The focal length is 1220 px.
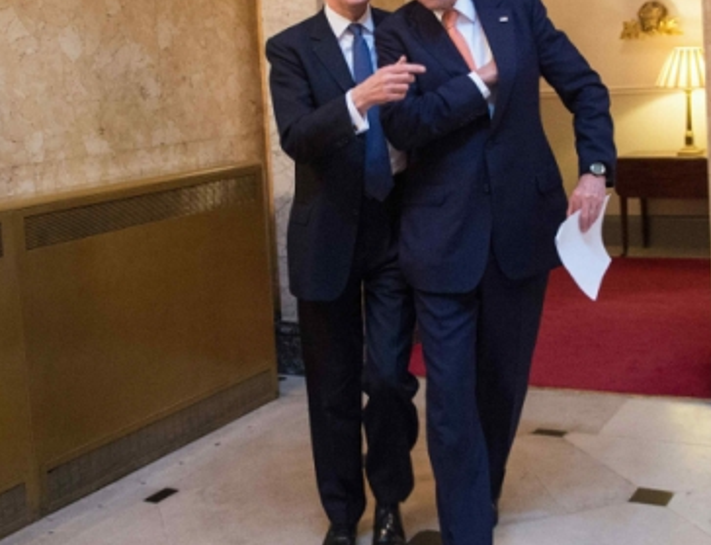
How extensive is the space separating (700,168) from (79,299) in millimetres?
5200

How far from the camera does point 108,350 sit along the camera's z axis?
423cm

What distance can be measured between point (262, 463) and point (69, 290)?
93cm

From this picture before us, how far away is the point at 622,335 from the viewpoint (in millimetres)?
5987

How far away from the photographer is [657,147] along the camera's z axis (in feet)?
29.1

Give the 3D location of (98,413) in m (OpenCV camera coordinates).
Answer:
(-0.86, 0.47, 4.21)

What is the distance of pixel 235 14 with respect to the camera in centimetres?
541

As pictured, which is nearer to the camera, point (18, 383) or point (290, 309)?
point (18, 383)

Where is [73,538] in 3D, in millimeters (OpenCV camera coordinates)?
(-851, 802, 3819)

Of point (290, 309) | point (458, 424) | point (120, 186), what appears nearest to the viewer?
point (458, 424)

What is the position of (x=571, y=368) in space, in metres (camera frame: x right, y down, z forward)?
(0.96, 0.43, 5.42)

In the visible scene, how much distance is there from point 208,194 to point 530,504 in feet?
5.91

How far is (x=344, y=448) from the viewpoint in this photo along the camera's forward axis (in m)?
3.42

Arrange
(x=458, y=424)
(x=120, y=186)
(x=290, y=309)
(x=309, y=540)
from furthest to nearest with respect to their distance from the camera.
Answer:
1. (x=290, y=309)
2. (x=120, y=186)
3. (x=309, y=540)
4. (x=458, y=424)

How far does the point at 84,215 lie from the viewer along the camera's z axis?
162 inches

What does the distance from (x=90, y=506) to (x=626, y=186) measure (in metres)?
5.26

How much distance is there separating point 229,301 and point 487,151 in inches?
85.1

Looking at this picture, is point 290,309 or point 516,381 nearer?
point 516,381

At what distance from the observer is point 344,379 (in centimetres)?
341

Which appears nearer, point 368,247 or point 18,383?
point 368,247

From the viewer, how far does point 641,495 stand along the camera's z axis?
3763 millimetres

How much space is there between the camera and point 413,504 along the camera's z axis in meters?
3.83

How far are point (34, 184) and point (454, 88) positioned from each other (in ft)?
6.55
